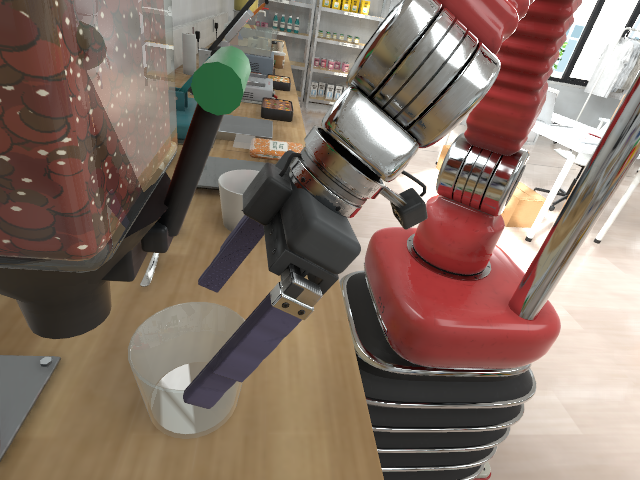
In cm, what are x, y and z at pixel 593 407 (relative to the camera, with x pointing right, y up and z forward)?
(114.7, -70.3, 157.7)

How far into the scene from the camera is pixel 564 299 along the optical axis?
2228 mm

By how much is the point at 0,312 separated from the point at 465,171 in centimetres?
69.6

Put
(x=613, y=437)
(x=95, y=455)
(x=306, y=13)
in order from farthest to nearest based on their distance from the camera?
(x=306, y=13) > (x=613, y=437) > (x=95, y=455)

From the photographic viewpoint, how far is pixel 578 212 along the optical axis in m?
0.55

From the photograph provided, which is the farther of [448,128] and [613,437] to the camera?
[613,437]

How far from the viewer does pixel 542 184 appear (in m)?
4.03

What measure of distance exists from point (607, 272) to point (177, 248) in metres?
2.98

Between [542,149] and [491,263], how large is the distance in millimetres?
5584

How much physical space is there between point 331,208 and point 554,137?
9.313 feet

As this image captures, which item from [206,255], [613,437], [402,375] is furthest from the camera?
[613,437]

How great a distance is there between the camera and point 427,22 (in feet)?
0.72

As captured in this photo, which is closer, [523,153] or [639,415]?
[523,153]

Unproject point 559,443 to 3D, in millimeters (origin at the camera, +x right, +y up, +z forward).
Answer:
(896, -762, 1407)

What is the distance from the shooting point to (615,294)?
7.768ft

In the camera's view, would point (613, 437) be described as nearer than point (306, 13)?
Yes

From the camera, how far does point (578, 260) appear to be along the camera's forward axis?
8.783 feet

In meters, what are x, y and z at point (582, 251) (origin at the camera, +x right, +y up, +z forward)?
(1.962, -0.086, 2.810)

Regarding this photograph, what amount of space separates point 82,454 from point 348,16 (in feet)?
18.65

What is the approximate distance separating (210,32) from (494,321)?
291.2 centimetres

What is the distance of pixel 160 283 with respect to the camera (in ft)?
1.78

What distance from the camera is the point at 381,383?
75.9 cm

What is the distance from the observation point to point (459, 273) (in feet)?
2.36
